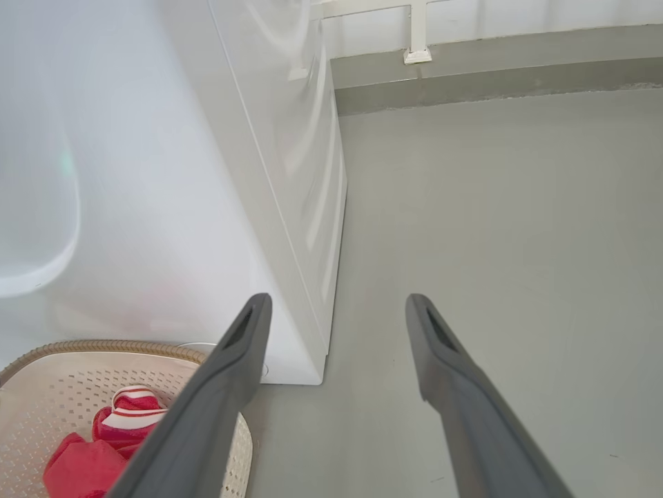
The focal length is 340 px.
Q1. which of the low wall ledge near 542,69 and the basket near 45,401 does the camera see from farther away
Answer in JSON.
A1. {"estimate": "low wall ledge"}

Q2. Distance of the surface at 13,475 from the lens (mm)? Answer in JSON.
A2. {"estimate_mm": 339}

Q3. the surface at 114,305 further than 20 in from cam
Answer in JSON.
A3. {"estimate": false}

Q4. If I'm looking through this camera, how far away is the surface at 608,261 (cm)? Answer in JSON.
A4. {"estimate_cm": 50.5}

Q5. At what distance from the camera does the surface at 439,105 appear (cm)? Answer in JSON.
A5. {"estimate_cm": 95.0}

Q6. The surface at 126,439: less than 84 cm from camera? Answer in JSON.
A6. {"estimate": true}

